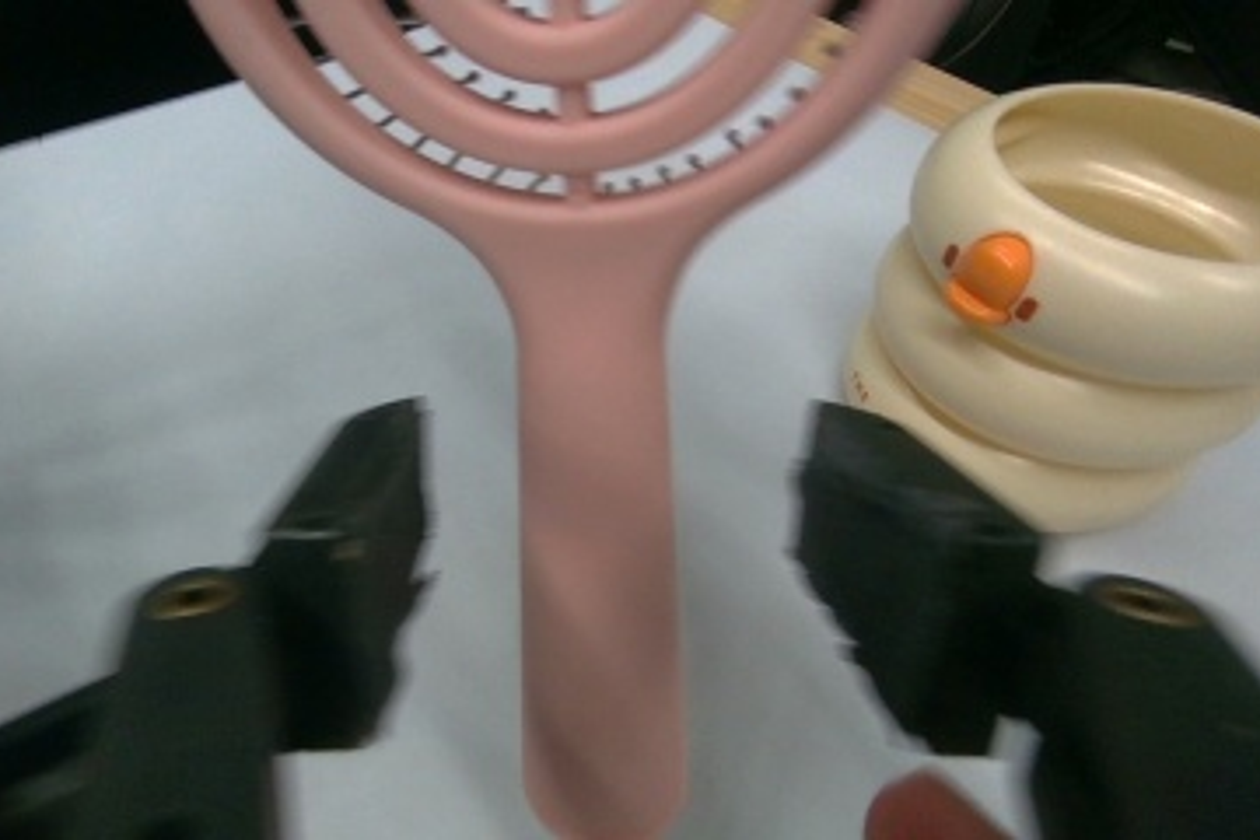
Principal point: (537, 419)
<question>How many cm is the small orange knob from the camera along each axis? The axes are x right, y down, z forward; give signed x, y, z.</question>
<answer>[10.6, -3.6, 17.5]</answer>
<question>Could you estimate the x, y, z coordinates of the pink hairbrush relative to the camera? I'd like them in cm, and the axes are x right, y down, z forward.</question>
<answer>[0.6, -2.3, 10.0]</answer>
